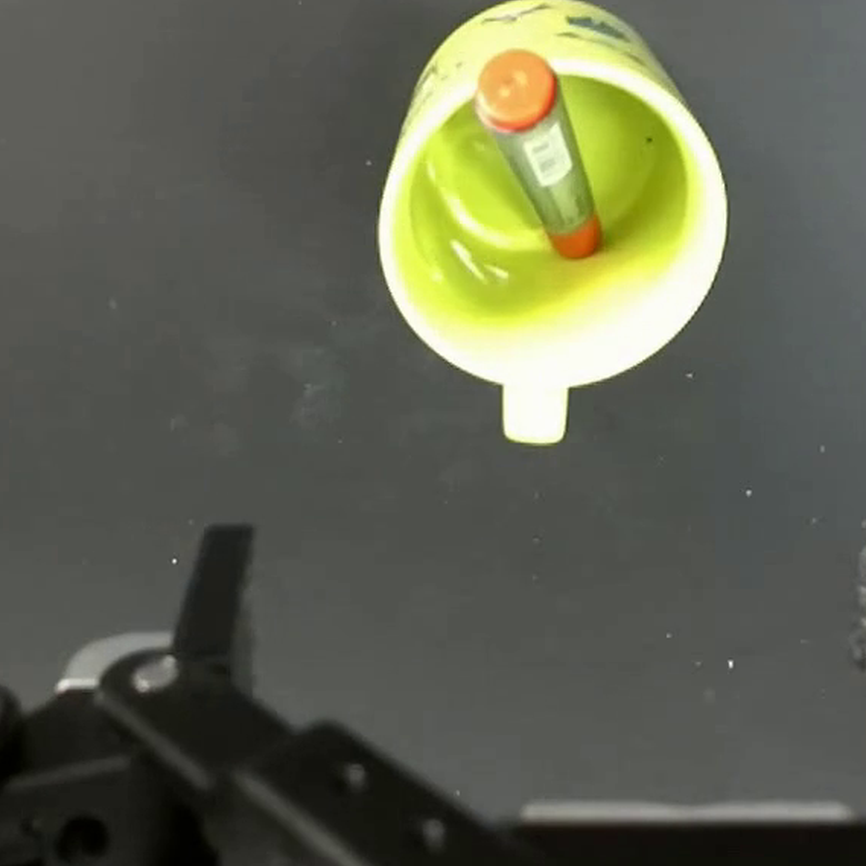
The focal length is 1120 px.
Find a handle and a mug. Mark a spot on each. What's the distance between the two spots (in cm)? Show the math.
Handle: pixel (536, 405), depth ≈ 32.8 cm
Mug: pixel (542, 321), depth ≈ 33.1 cm
Offset across the image ≈ 2.5 cm
Depth offset = 33.1 - 32.8 = 0.3 cm
Distance = √(offset across the image² + depth offset²) = √(2.5² + 0.3²) = 2.5 cm
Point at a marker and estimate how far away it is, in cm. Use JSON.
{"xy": [522, 108], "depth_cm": 24.6}
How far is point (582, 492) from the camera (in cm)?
44.2
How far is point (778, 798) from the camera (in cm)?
51.6
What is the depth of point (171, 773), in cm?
10.2
